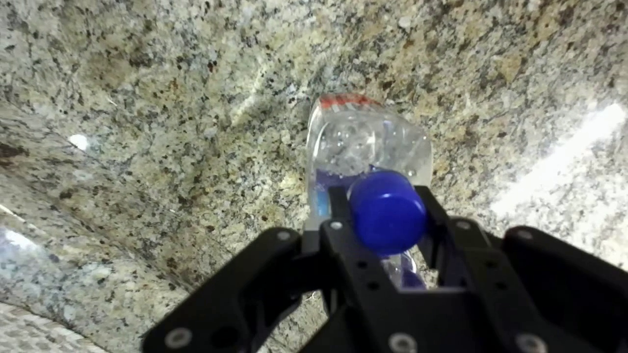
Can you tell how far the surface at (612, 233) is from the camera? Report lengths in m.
It's about 0.378 m away.
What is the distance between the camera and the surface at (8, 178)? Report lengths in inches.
About 10.0 in.
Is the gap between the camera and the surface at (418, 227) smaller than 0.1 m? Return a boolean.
False
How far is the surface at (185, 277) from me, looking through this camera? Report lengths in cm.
Somewhere near 31.4 cm.
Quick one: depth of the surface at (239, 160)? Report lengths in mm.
Depth: 349 mm.
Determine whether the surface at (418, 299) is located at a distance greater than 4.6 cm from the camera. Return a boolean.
True
